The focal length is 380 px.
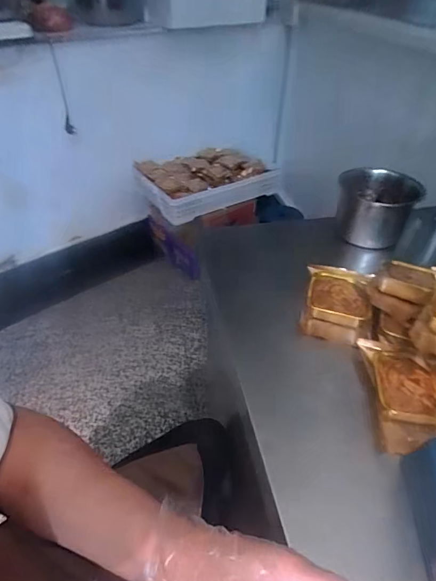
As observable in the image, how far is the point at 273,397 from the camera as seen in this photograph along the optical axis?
0.46 m

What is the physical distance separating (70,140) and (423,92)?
122.8 centimetres

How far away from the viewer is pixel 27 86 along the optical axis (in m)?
1.26

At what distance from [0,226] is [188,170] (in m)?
0.77

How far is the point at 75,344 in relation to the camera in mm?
1477

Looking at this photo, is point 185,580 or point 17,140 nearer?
point 185,580

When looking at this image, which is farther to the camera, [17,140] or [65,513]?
[17,140]

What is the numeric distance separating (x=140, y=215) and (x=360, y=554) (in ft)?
5.39

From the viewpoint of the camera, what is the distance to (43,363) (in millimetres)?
1401

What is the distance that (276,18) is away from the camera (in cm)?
187.0

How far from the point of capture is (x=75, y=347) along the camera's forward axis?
1468mm

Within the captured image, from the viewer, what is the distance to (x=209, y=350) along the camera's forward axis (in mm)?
1474

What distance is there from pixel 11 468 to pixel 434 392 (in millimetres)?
437

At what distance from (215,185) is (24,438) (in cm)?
137.8

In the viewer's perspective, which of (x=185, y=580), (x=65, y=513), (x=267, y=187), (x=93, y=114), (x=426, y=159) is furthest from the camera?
(x=267, y=187)

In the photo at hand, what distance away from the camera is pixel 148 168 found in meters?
1.60

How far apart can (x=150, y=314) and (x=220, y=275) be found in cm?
37.6

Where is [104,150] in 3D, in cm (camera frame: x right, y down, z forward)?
(-47.2, -58.5, 158.1)

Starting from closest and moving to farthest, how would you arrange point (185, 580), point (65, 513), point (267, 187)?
point (185, 580) → point (65, 513) → point (267, 187)

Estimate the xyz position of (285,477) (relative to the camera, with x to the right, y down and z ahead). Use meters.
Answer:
(0.068, 0.188, 0.383)

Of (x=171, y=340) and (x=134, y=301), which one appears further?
(x=134, y=301)

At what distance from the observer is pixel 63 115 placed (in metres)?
1.38

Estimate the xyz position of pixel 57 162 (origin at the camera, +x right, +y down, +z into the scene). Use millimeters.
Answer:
(-617, -492, 1462)
